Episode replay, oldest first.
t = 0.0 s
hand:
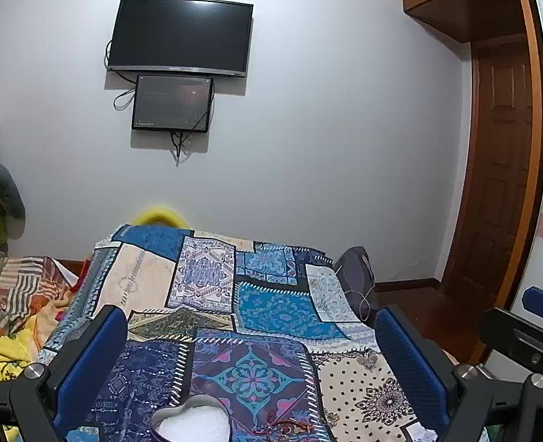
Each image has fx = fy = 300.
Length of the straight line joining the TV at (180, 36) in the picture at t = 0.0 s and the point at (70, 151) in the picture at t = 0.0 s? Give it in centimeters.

85.9

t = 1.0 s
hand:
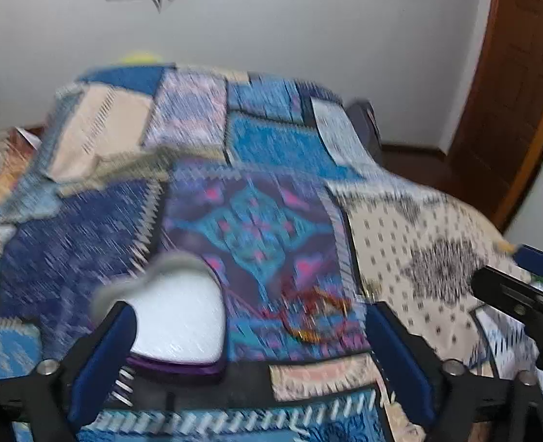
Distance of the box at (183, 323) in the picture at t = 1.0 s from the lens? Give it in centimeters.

18.7

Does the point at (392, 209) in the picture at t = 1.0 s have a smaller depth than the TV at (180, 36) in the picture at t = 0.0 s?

Yep

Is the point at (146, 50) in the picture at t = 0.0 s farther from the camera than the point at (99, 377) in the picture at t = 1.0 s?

Yep

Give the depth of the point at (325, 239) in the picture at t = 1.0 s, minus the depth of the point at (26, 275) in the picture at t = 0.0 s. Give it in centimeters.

-49.4

